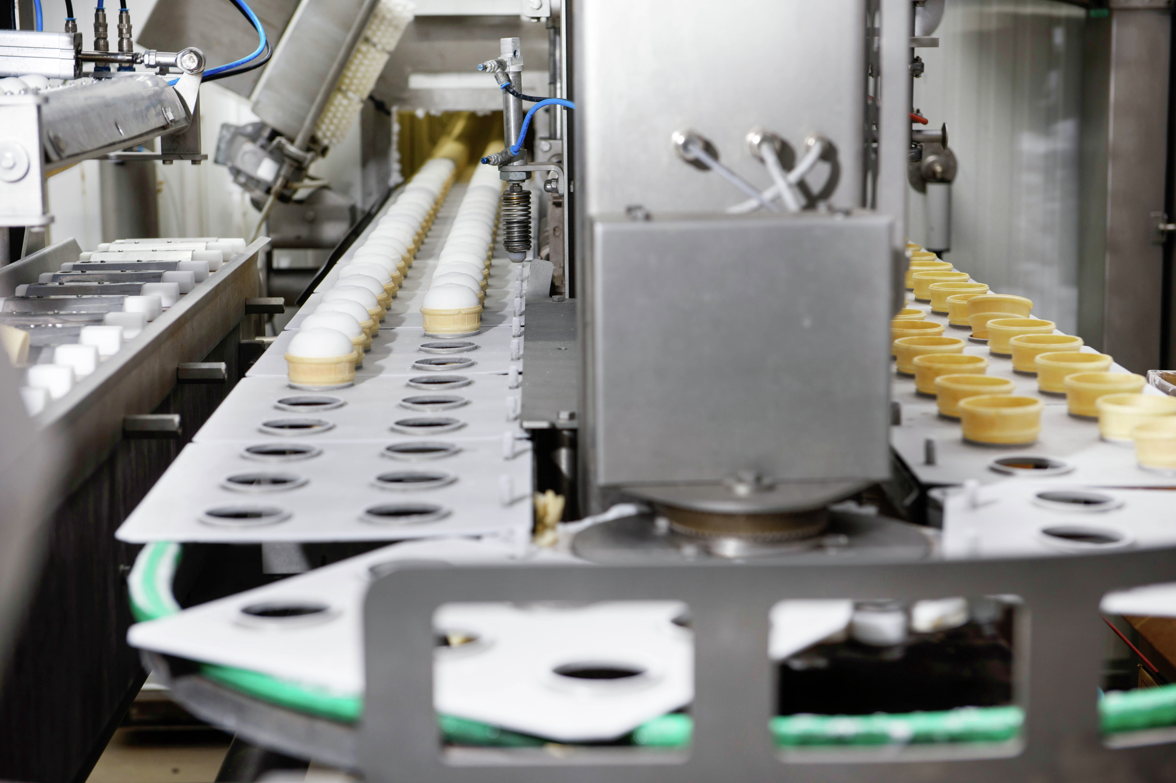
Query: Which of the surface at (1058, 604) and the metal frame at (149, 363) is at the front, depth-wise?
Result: The surface at (1058, 604).
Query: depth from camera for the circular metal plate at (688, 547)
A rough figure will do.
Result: 113 centimetres.
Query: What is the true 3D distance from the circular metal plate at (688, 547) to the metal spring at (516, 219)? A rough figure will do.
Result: 91 centimetres.
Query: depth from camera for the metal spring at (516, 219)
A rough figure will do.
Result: 198 centimetres.
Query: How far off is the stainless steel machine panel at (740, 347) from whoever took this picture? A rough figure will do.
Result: 112 centimetres.
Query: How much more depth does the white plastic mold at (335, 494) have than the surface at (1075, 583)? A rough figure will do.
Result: 24 centimetres.
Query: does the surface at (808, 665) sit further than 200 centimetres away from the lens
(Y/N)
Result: N.
